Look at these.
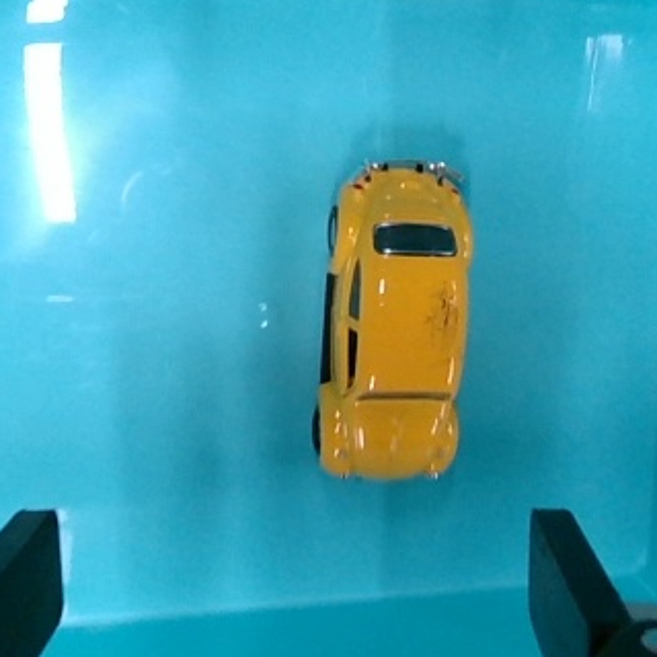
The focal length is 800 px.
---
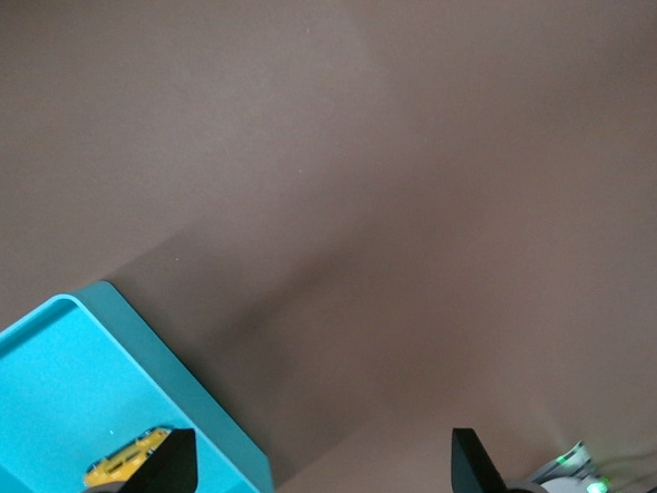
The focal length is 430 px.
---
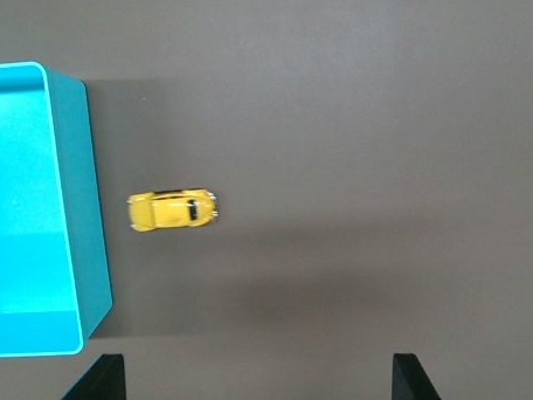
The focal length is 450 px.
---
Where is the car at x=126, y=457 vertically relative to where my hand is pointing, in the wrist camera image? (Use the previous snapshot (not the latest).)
Roughly 0.173 meters down.

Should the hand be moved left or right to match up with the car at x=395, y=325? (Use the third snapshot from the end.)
That's right.

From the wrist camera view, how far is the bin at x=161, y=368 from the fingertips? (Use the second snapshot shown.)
roughly 0.321 meters

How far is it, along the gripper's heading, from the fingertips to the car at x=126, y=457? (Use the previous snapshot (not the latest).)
0.302 meters more.

